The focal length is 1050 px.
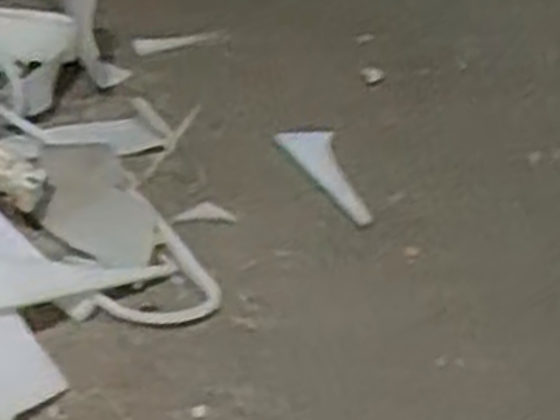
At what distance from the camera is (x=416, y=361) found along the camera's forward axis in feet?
3.273

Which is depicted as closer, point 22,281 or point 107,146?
point 22,281

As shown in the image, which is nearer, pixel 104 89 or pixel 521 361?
pixel 521 361

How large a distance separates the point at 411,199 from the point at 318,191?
0.109m

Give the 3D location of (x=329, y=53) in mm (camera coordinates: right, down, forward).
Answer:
(71, -223, 1495)

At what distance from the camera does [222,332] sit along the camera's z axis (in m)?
1.015

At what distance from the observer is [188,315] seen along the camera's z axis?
3.370ft

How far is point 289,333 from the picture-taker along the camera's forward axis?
40.29 inches

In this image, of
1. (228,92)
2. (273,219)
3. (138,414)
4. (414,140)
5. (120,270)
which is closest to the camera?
(138,414)

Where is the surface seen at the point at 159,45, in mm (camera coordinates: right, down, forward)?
(-176, -240, 1536)

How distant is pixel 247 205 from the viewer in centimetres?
119.6

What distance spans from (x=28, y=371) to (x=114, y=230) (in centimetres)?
20.6

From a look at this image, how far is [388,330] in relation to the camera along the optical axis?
1.034 meters

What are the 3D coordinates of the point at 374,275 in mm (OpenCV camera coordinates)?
(100, 68, 1109)

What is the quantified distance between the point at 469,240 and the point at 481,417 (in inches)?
10.75

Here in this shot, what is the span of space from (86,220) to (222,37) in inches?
21.25

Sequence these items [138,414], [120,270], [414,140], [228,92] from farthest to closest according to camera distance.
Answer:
[228,92] → [414,140] → [120,270] → [138,414]

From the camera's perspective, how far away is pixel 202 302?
1.040m

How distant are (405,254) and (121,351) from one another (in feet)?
1.099

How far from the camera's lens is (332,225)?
1177mm

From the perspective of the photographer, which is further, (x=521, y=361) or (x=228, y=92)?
(x=228, y=92)

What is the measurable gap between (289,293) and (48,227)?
261 millimetres

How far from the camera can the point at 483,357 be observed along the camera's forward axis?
3.291 feet
